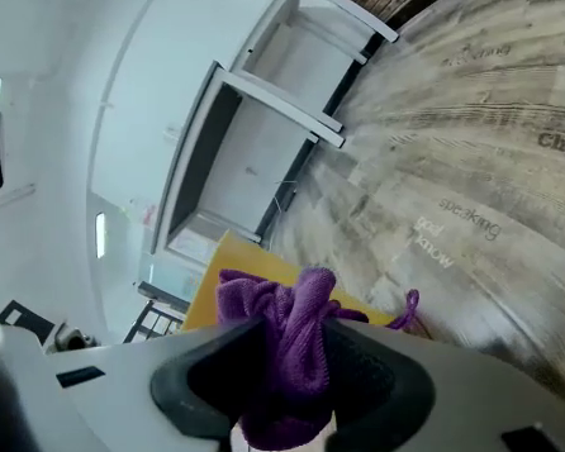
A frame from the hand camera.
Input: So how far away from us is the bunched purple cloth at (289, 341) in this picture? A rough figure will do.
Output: 4 inches
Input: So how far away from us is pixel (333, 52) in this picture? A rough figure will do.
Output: 49 inches
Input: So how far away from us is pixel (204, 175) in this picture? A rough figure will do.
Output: 60 inches
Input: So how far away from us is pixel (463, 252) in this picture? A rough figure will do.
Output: 8 inches
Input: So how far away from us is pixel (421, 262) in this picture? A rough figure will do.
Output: 11 inches
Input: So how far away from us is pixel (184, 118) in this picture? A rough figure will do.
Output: 57 inches
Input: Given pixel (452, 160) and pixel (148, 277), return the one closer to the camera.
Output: pixel (452, 160)
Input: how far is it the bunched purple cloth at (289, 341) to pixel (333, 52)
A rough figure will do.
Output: 77 inches
